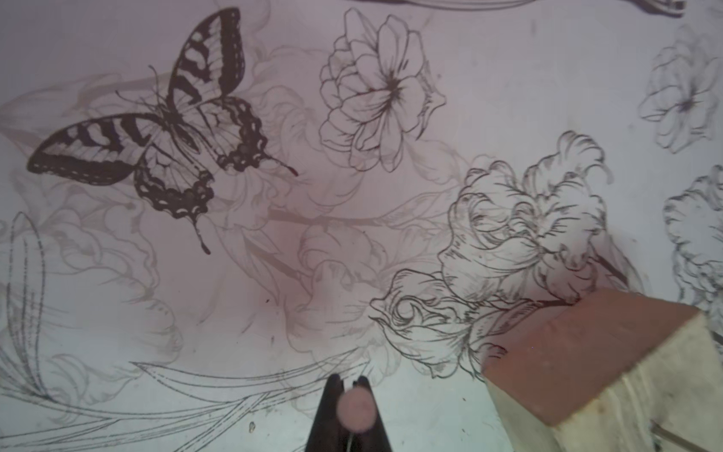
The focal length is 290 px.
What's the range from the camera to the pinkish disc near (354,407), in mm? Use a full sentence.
From where the picture was taken, the pinkish disc near (354,407) is about 71 mm away.
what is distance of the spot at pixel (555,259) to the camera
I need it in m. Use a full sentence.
Seen from the camera, the spot at pixel (555,259) lies at a depth of 0.151 m.
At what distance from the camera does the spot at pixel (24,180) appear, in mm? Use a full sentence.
The spot at pixel (24,180) sits 97 mm from the camera.
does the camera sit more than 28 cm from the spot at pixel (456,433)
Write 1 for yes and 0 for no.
0
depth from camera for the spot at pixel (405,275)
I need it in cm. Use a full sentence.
From the lens, the spot at pixel (405,275) is about 13.2 cm away.
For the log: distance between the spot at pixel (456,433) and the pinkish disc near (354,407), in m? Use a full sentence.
A straight line from the spot at pixel (456,433) to the pinkish disc near (354,407) would be 0.097 m long.
